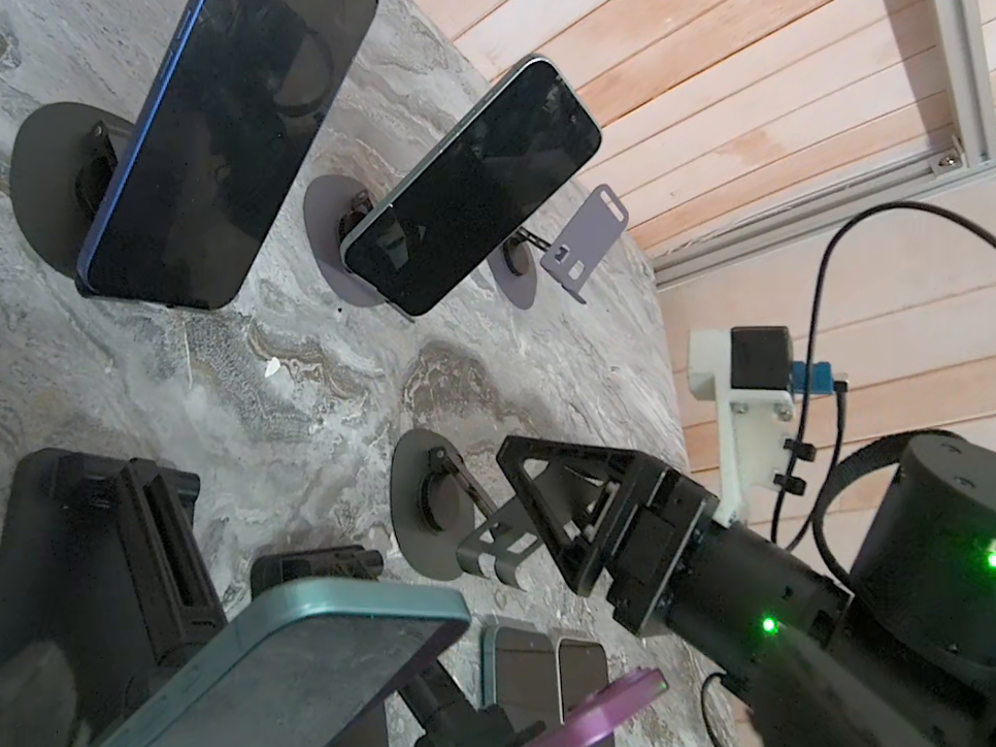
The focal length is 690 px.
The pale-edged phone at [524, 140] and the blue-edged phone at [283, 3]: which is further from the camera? pale-edged phone
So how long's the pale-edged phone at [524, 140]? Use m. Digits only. 0.139
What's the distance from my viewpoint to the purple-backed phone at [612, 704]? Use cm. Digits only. 21.7
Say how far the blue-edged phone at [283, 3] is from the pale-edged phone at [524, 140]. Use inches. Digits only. 5.9
